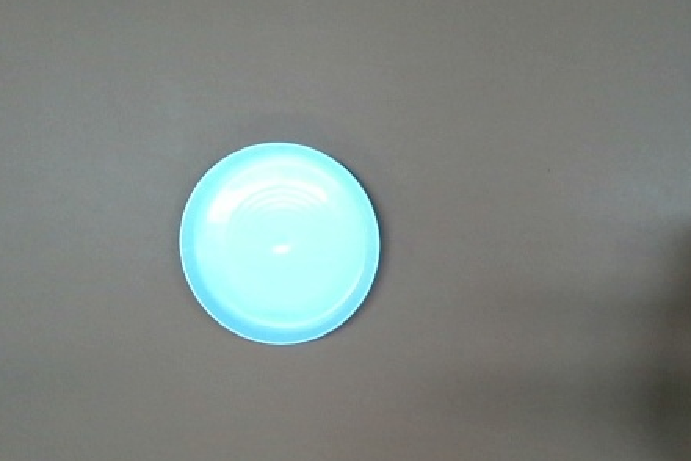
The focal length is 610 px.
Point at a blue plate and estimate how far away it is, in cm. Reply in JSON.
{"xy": [279, 228], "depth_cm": 57.2}
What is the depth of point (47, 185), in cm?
57.7
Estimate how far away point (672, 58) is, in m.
0.549
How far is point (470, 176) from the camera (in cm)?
56.7
